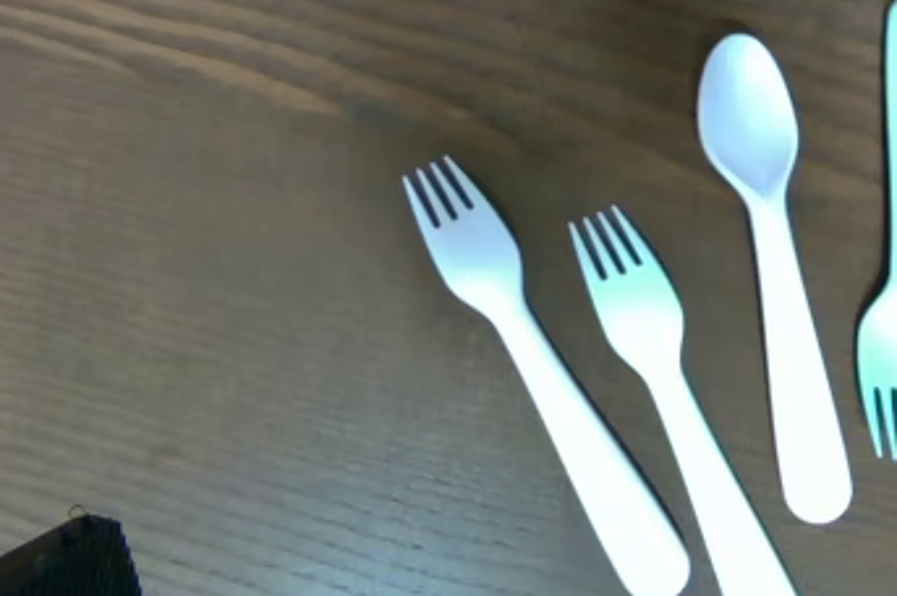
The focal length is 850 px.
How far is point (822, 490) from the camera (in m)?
0.272
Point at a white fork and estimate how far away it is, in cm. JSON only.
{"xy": [895, 328], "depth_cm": 27.9}
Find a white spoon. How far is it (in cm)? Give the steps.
Location: (751, 132)
Edges: (730, 38), (826, 520)
Span in the image = √((826 - 730)² + (520 - 38)²) = 491 px
True span ≈ 16.1 cm
Distance from the camera = focal length · true span / span in the image = 850 · 16.1 / 491 = 27.9 cm
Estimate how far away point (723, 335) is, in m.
0.282
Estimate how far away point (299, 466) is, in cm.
27.2
